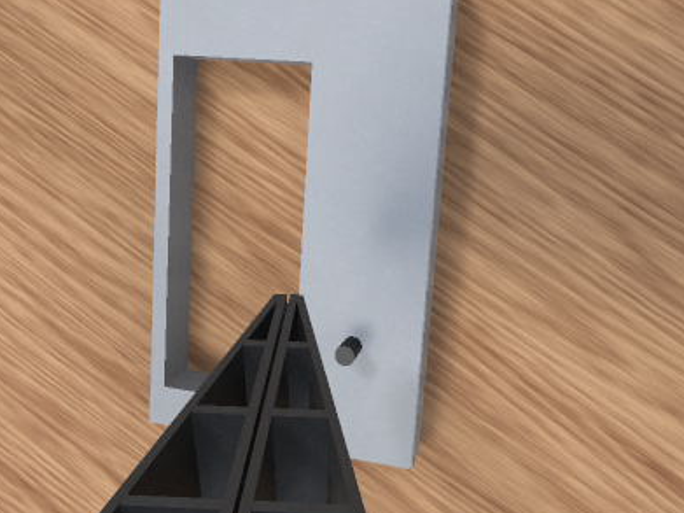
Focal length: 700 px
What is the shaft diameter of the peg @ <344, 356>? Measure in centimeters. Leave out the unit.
0.6
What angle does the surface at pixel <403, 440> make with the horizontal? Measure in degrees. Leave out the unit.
1
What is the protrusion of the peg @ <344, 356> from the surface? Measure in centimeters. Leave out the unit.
1.0
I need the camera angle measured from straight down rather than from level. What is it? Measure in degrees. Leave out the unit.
18
